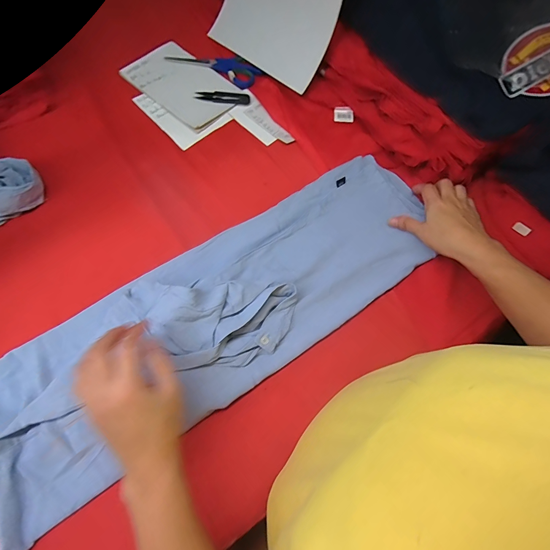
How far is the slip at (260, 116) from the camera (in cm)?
54.2
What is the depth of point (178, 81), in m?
0.553
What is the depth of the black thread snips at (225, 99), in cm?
55.4
